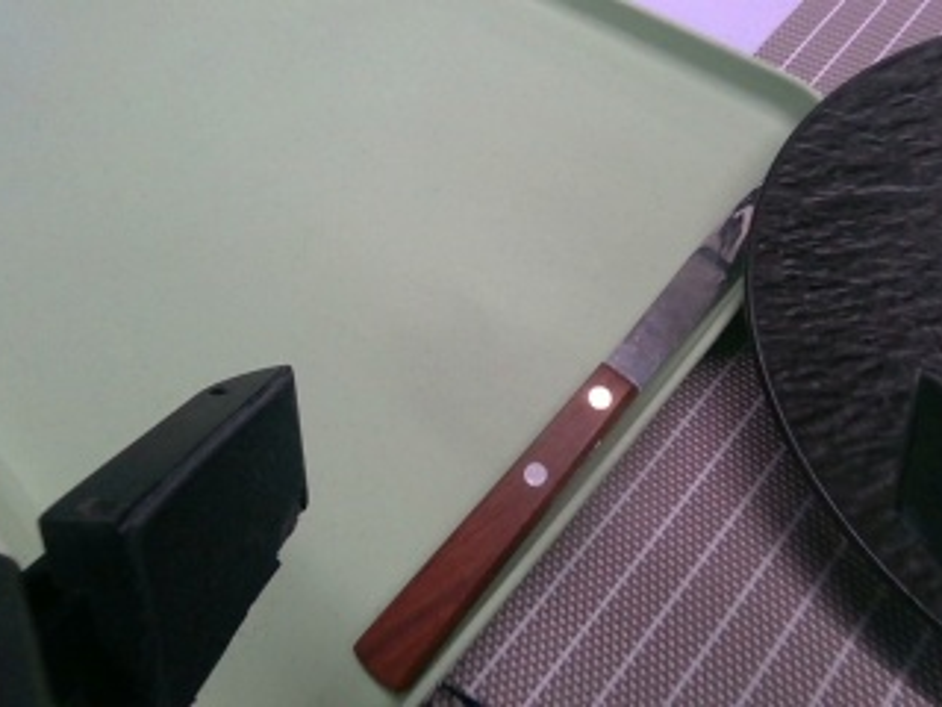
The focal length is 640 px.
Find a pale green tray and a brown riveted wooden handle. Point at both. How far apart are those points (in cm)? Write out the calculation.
Pale green tray: at (390, 195), depth ≈ 22.6 cm
Brown riveted wooden handle: at (410, 628), depth ≈ 15.3 cm
Offset across the image ≈ 12.4 cm
Depth offset = 22.6 − 15.3 = 7.3 cm
Total distance = √(offset across the image² + depth offset²) = √(12.4² + 7.3²) = 14.4 cm
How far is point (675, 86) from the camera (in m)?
0.23
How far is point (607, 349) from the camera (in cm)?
19.3
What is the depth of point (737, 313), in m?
0.19
